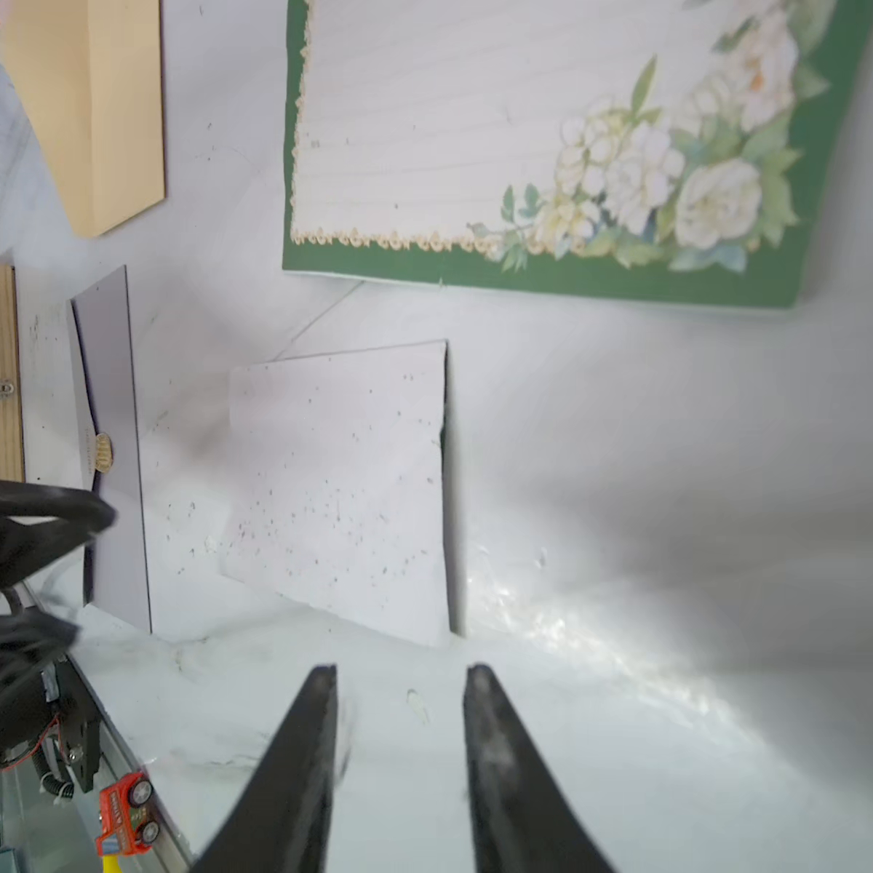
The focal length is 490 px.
Would the lavender envelope be left of centre in a horizontally flipped copy of this image?
no
Which direction, right or left, in the camera's frame, would you tell someone to slide the gripper so it sits level with the lavender envelope side to side?
left
